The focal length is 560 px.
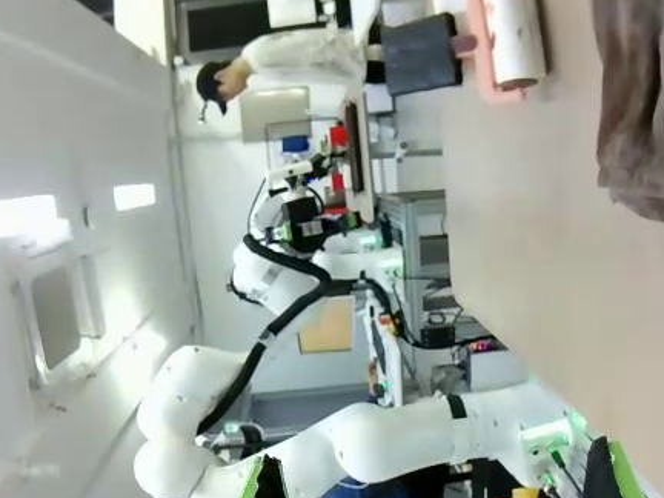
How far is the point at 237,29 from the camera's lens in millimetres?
6131

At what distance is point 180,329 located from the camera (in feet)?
17.319

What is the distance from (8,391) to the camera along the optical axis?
7.582 feet

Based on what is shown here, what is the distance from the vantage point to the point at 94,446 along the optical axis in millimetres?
3066

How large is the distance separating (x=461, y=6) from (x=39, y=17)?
10.783ft

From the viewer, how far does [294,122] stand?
6.097 m

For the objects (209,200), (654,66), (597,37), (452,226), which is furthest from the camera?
(209,200)

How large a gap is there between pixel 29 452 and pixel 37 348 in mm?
550

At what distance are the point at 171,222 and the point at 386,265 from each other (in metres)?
3.644

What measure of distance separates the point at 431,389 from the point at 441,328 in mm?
321

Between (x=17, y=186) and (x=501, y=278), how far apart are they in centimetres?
272.2

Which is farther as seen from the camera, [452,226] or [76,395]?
[76,395]

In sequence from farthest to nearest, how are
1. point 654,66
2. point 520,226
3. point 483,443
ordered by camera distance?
point 483,443 → point 520,226 → point 654,66

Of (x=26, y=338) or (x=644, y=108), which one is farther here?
(x=26, y=338)

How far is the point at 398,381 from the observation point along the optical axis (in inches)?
94.56

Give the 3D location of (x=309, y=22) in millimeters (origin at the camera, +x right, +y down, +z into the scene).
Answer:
(-195, -2054, 4804)

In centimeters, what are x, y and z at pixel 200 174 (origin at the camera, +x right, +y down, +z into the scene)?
(-143.3, -83.0, 600.9)

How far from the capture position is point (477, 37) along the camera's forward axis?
21.48 inches

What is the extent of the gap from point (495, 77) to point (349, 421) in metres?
0.560

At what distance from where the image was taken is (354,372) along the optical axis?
5810mm

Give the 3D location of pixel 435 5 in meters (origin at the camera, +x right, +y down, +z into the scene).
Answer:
(0.116, -0.275, 0.585)

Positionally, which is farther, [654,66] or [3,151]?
[3,151]

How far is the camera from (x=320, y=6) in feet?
15.762
